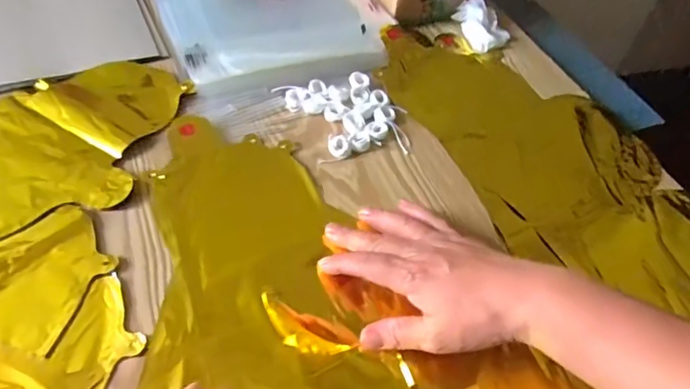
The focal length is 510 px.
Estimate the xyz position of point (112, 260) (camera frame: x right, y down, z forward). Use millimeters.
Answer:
(-176, 50, 387)

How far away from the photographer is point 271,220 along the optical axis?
42.7 centimetres

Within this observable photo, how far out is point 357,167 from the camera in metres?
0.474

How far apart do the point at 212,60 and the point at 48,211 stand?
216 millimetres

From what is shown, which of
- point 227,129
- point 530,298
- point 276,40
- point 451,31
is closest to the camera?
point 530,298

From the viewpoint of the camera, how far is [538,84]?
59.8 cm

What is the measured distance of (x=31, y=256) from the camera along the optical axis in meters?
0.386

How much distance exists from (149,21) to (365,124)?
0.285m

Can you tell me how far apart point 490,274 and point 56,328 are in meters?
0.297

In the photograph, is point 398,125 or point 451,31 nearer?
point 398,125

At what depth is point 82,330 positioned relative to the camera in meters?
0.354

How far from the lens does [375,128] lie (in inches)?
19.62

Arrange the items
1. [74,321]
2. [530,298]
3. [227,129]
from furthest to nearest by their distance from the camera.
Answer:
[227,129] > [74,321] > [530,298]

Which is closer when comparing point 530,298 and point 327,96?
point 530,298

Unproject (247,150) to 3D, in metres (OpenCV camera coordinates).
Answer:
(-0.090, -0.041, 0.471)

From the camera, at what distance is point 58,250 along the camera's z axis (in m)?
0.391

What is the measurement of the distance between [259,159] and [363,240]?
132 mm

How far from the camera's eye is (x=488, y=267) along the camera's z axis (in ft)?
1.084

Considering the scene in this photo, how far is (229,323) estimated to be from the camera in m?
0.368

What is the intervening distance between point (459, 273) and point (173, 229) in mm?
227

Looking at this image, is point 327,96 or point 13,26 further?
point 13,26

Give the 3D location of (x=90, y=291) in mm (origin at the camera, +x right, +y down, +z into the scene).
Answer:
(-185, 71, 373)

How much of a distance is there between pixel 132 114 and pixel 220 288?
0.202m
